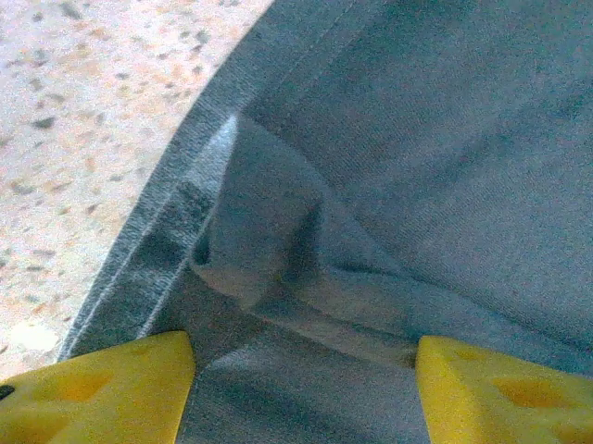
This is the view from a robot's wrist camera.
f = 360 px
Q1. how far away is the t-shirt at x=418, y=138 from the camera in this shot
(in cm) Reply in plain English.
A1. Looks like 10.1 centimetres.

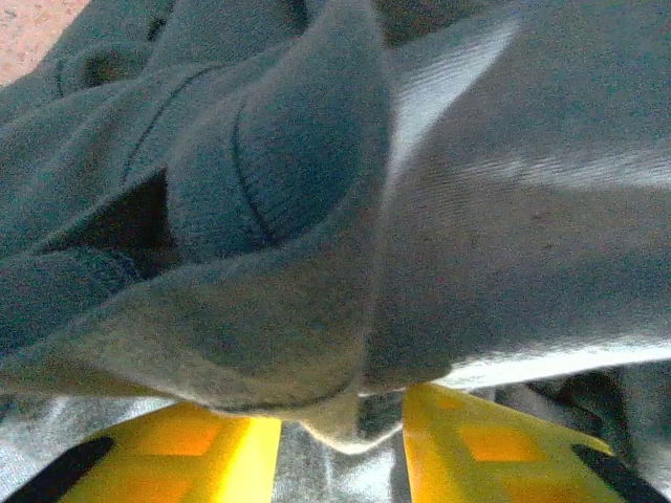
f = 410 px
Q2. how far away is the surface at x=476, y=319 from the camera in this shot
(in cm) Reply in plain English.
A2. Looks like 7.6 centimetres.

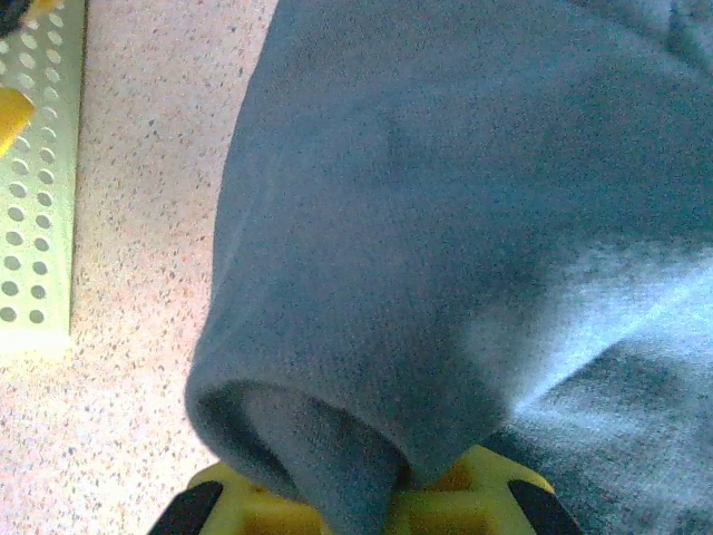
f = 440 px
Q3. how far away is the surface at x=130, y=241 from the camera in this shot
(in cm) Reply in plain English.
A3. Looks like 26.6 centimetres.

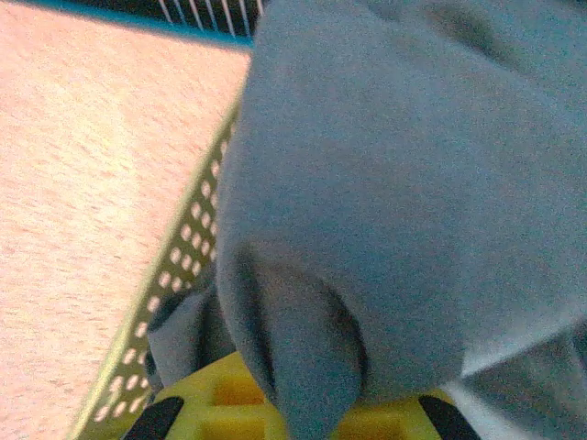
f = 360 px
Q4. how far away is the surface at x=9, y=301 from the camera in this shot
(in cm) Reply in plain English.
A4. Looks like 28.3 centimetres.

